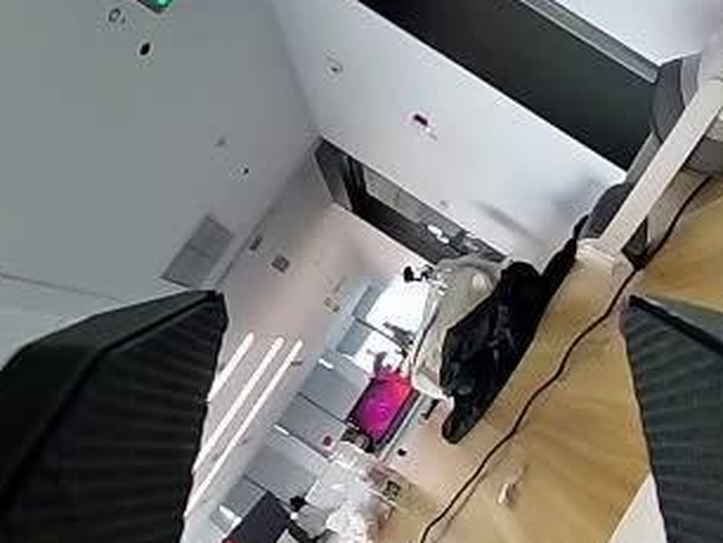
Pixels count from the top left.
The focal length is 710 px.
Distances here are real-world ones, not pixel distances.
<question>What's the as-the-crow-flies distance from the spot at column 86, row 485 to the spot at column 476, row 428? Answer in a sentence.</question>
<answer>The spot at column 86, row 485 and the spot at column 476, row 428 sit about 1077 millimeters from each other.</answer>
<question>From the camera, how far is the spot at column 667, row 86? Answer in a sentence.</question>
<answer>The picture puts the spot at column 667, row 86 at a depth of 660 millimeters.</answer>
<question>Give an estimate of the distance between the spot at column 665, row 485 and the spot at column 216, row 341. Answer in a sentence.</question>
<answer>The direct distance between the spot at column 665, row 485 and the spot at column 216, row 341 works out to 63 millimeters.</answer>
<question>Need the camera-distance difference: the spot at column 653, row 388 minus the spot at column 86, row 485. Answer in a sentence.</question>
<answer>Taking the spot at column 86, row 485 as the reference, the spot at column 653, row 388 is farther away by 20 millimeters.</answer>
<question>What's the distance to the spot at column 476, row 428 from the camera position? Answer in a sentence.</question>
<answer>The distance between the lens and the spot at column 476, row 428 is 1104 millimeters.</answer>
